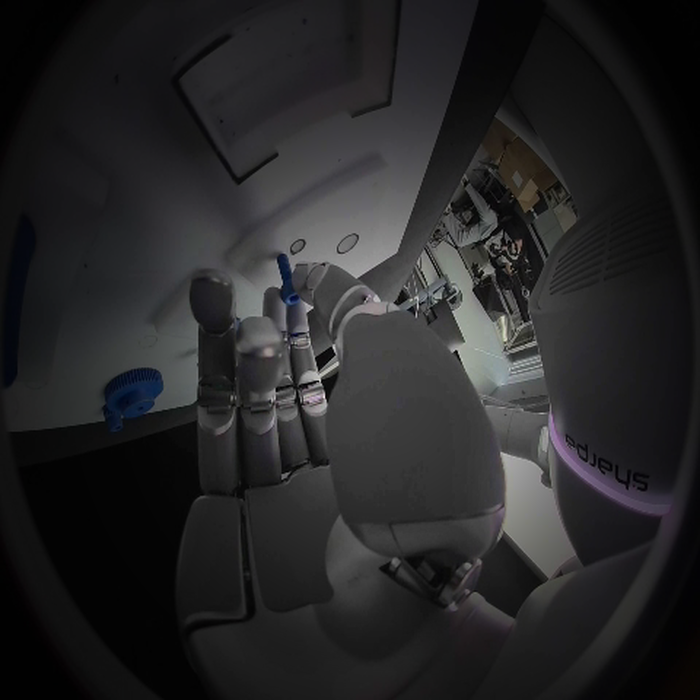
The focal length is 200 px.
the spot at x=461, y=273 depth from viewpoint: 2.8 m
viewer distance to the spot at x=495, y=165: 1.5 m
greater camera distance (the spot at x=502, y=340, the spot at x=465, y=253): the spot at x=502, y=340
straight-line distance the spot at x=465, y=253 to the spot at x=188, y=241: 3.2 m
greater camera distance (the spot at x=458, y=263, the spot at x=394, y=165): the spot at x=458, y=263
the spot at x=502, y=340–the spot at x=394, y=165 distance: 4.0 m
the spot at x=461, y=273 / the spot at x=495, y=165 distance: 1.5 m
